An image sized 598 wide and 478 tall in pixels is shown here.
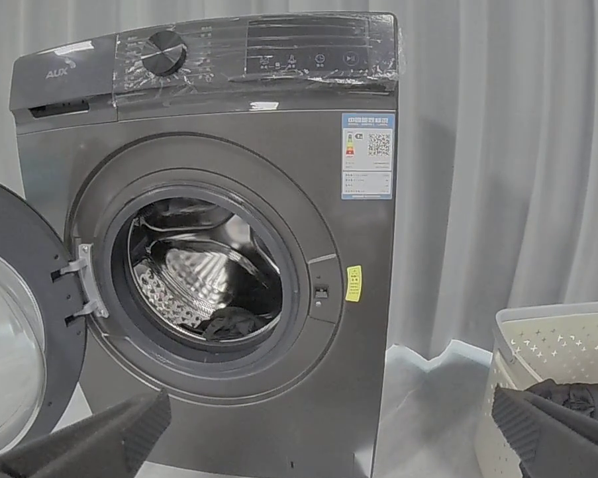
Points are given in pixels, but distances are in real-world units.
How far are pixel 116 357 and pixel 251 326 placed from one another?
0.265 m

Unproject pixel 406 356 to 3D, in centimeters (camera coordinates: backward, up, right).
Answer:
(-104.4, -38.0, 34.2)

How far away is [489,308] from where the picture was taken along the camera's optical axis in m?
0.948

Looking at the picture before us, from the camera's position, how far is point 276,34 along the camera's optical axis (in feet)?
1.266

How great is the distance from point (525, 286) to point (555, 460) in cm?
101.7

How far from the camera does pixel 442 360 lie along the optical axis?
101.0cm

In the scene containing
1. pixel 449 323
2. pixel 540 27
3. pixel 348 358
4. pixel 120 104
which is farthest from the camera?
pixel 449 323

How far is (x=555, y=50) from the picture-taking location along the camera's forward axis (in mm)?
680

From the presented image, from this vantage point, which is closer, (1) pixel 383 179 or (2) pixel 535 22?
(1) pixel 383 179

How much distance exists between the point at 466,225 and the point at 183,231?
74.5cm

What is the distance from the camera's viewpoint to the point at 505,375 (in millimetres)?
519

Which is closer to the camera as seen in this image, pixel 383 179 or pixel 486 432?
pixel 383 179

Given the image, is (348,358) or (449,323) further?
(449,323)

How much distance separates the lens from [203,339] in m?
0.632

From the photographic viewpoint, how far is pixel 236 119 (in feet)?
1.386

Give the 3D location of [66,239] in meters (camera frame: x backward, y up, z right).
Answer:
(-0.514, -0.005, -0.386)

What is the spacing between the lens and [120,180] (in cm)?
47.8

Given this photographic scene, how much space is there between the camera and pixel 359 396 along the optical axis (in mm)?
551

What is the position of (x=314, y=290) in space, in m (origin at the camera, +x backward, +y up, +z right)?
(-0.500, -0.076, 0.022)

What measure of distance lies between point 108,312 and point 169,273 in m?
0.286

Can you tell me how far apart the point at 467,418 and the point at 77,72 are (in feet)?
3.579

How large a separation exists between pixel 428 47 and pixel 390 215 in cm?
58.7

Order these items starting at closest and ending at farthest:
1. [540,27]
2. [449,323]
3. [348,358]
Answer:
[348,358]
[540,27]
[449,323]
